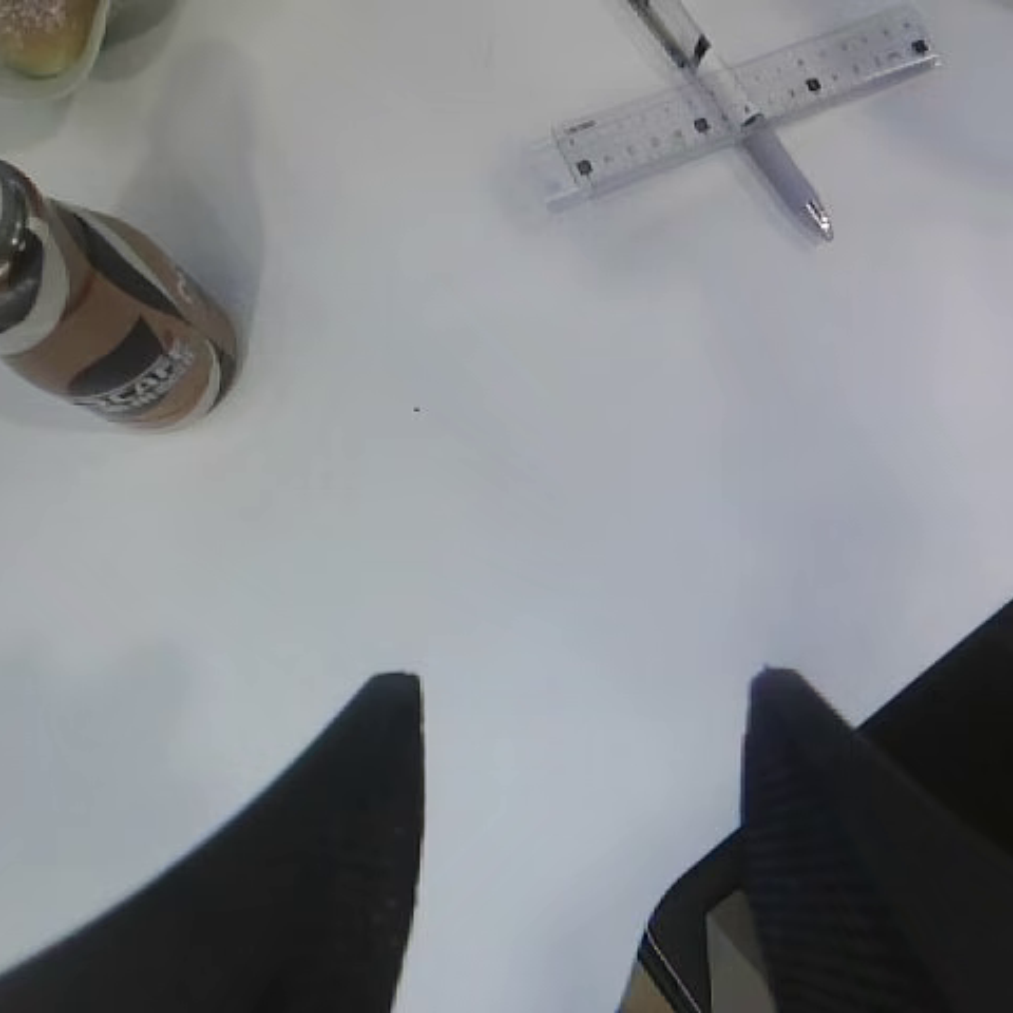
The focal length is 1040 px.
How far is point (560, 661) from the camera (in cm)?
38.0
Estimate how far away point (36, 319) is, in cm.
28.0
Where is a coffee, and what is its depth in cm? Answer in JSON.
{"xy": [81, 317], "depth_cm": 28.9}
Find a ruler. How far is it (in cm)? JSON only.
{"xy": [813, 77], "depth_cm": 41.5}
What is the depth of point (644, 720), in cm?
37.7
